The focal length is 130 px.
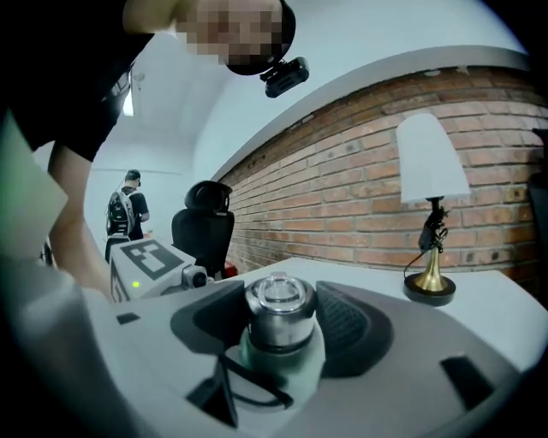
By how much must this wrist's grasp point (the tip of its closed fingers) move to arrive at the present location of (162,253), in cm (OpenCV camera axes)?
(-12.2, -1.5, 0.9)

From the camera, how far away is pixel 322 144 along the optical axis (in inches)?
20.35

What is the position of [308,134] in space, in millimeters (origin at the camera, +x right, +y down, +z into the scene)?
(153, -421, 564)

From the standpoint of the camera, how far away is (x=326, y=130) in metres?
0.49

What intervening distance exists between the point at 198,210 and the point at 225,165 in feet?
2.00

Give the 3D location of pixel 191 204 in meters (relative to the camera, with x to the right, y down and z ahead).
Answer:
(-0.424, -0.074, 0.569)

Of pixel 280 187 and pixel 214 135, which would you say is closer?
pixel 280 187

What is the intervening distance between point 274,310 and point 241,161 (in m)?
1.14

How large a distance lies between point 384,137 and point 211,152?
1.58 meters

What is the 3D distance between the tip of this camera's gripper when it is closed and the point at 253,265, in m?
0.90

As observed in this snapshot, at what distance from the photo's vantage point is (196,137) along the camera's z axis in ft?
7.88

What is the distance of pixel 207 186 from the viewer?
0.62 meters

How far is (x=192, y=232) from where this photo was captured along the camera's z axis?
0.56m

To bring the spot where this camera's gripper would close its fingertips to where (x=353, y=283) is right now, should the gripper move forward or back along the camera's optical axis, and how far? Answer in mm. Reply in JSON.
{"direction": "forward", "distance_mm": 210}

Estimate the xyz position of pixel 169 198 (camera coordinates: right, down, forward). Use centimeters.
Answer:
(-251.2, -49.3, 251.1)

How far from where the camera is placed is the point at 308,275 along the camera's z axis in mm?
405

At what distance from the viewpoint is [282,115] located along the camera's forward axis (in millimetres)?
518

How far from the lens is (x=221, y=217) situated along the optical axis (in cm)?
72.6

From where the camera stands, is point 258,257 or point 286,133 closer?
point 286,133

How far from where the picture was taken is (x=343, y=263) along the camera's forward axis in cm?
46.8

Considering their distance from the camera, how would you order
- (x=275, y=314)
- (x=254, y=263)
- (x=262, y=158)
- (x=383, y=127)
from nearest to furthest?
1. (x=275, y=314)
2. (x=383, y=127)
3. (x=262, y=158)
4. (x=254, y=263)

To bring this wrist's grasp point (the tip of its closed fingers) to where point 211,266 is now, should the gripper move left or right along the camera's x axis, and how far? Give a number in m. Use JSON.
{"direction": "left", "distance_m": 0.383}

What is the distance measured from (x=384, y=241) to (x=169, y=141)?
4055 mm

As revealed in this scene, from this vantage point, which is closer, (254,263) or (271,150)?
(271,150)

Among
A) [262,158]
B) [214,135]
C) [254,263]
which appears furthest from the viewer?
[214,135]

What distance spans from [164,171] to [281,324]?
3.70 metres
